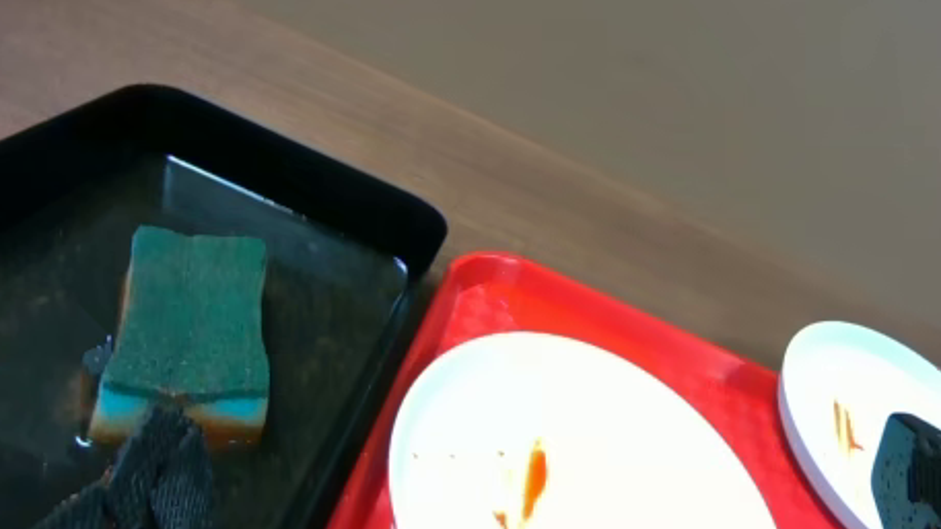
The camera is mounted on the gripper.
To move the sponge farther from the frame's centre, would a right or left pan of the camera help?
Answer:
right
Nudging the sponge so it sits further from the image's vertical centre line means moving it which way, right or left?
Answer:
left
